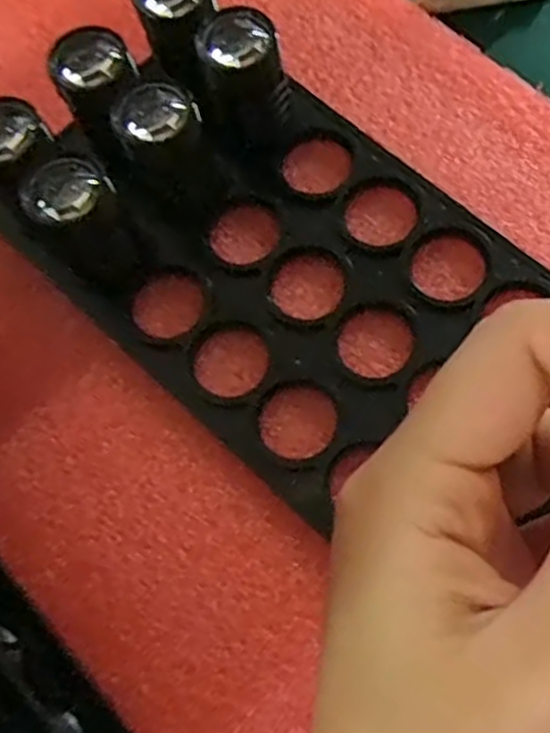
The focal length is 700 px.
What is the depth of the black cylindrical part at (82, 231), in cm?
19.9
